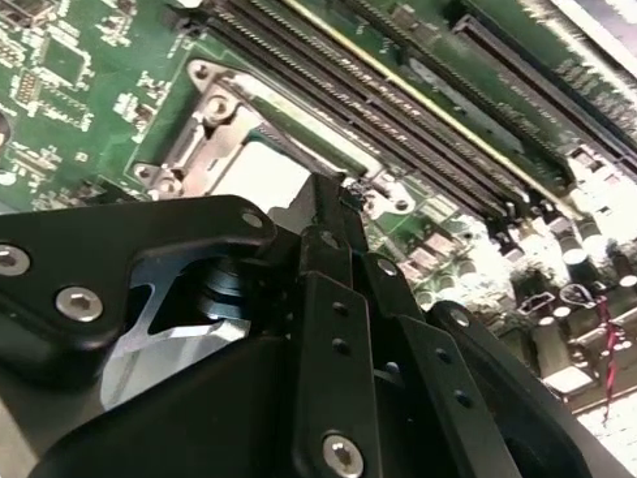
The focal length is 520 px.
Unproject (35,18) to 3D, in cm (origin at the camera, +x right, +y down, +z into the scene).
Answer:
(-9.5, -7.4, 16.6)

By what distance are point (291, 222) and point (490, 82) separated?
91 millimetres

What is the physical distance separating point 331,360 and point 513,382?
1.78 inches

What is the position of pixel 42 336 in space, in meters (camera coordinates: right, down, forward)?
(-0.035, 0.013, 0.064)

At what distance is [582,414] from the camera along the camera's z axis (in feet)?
0.754

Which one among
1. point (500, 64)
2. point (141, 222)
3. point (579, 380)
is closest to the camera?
point (141, 222)

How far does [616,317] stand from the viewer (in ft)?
0.725

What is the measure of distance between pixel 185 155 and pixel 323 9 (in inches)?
3.36

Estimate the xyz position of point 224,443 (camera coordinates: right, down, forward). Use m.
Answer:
(-0.012, 0.026, 0.065)

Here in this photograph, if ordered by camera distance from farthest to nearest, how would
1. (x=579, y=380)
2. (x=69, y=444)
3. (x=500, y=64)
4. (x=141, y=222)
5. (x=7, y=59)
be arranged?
(x=579, y=380) → (x=7, y=59) → (x=500, y=64) → (x=141, y=222) → (x=69, y=444)

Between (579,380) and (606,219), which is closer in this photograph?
(606,219)

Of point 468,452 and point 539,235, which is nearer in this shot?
point 468,452

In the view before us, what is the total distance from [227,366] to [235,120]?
0.127 meters

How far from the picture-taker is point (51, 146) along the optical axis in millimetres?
213

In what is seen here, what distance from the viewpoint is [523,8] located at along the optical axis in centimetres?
15.9

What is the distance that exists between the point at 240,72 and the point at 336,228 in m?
0.080

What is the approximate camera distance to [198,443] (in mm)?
64

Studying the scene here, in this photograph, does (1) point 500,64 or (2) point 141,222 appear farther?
(1) point 500,64

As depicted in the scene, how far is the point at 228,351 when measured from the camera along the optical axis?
3.21 inches

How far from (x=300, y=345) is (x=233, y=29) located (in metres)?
0.126

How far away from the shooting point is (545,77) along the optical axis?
6.43 inches

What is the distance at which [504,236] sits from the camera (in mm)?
200

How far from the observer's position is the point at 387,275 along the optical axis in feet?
0.401
